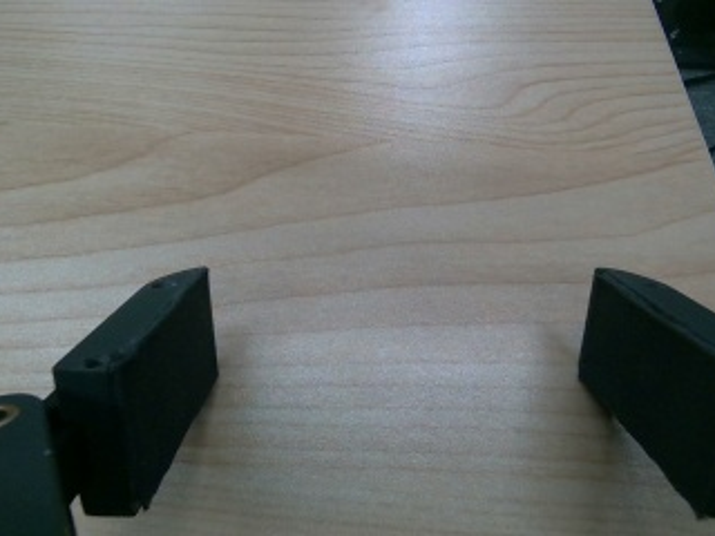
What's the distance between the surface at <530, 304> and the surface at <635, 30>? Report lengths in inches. 4.4
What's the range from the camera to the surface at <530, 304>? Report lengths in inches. 4.4
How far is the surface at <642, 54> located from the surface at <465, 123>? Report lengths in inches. 2.6
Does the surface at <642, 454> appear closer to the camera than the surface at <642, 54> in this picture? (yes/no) yes
